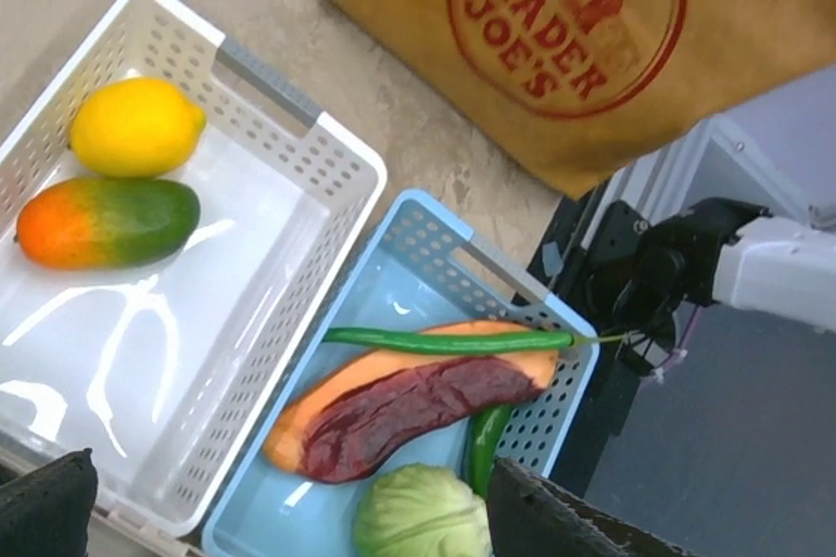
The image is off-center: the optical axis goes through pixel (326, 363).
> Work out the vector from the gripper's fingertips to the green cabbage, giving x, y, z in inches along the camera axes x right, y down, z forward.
(2.8, 3.6, 11.4)
